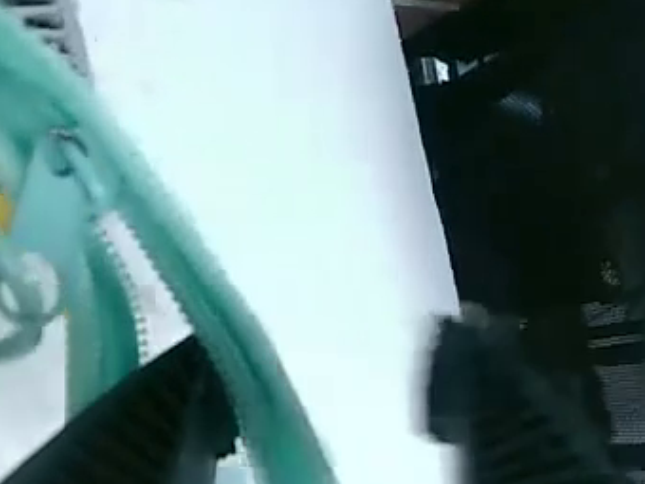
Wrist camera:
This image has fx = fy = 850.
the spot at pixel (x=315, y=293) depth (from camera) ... 441 millimeters
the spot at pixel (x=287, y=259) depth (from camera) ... 431 millimeters
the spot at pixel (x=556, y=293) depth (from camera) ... 702 millimeters
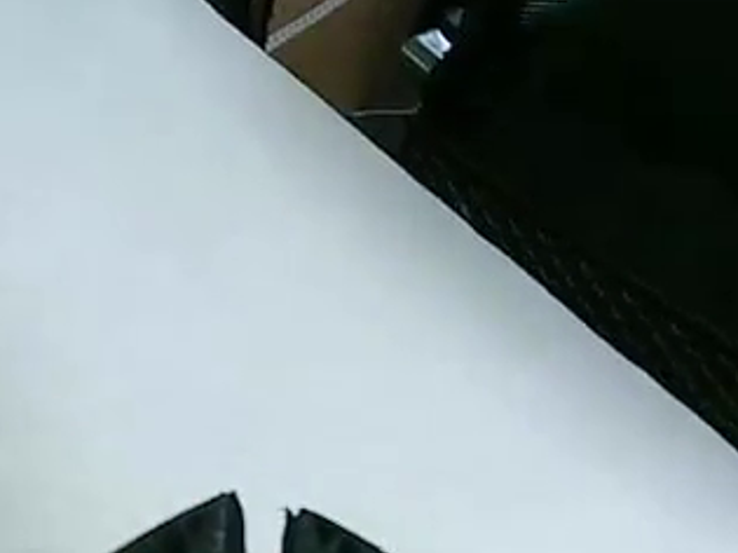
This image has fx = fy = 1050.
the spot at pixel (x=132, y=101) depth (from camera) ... 474 millimeters
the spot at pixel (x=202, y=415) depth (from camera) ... 388 millimeters
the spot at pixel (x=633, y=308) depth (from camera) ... 652 millimeters
